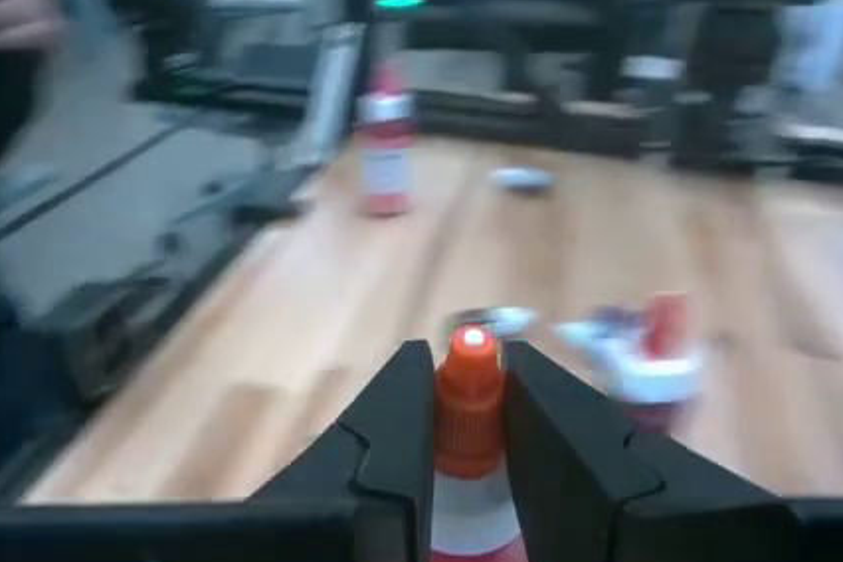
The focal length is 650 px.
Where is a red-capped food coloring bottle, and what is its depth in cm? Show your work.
Position in the image: (386, 105)
Opposite edges: (384, 64), (384, 216)
Apparent span = 216 - 64 = 152 px
Actual span ≈ 11.8 cm
Distance = focal length * actual span / apparent span = 650 * 11.8 / 152 = 50.5 cm
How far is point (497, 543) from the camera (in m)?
0.107
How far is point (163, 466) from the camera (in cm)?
30.2
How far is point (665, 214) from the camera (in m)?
0.546
